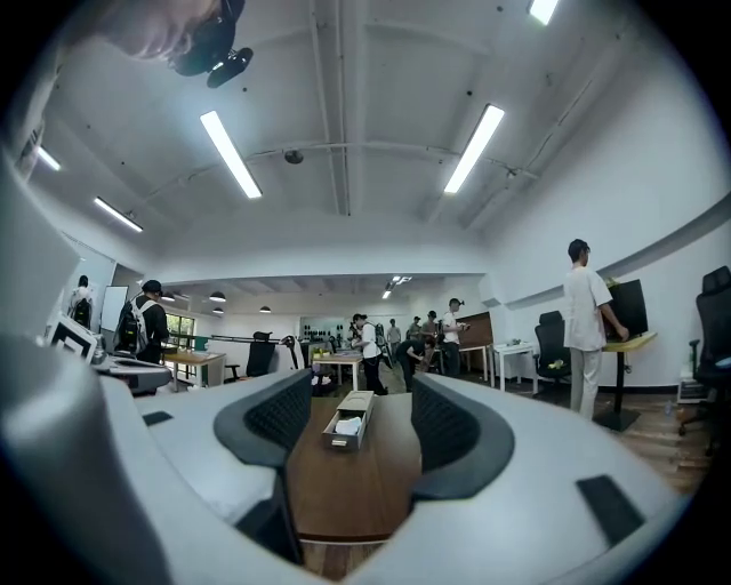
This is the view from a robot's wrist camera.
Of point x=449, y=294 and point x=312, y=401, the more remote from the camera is point x=449, y=294.
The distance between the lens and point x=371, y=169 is 2.36 m.
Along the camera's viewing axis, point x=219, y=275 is 2.85 m out.
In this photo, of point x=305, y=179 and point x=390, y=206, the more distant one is point x=390, y=206.
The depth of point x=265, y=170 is 2.24 m.
